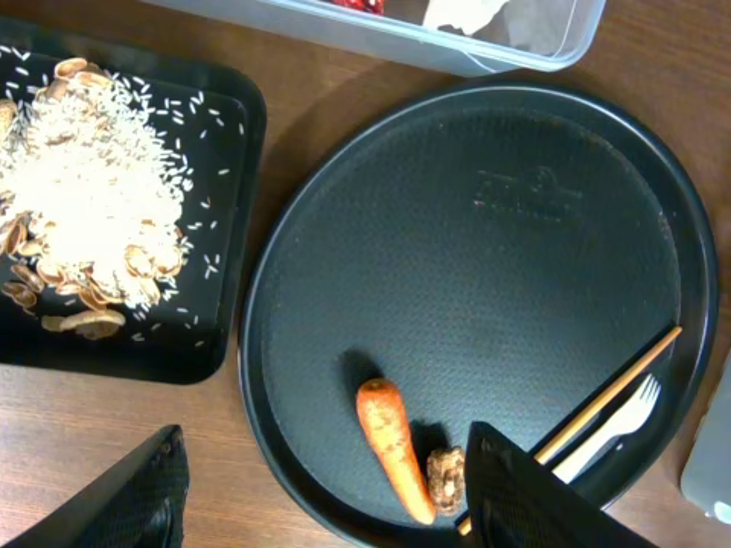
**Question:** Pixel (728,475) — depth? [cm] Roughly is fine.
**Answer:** ~41 centimeters

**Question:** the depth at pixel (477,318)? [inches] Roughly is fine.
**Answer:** ~15 inches

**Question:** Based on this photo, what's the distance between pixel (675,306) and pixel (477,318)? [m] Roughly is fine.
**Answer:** ~0.17 meters

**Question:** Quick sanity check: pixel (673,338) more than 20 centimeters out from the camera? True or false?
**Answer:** true

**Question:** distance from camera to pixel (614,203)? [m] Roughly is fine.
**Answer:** ~0.38 meters

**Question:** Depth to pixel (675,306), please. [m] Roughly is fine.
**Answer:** ~0.41 meters

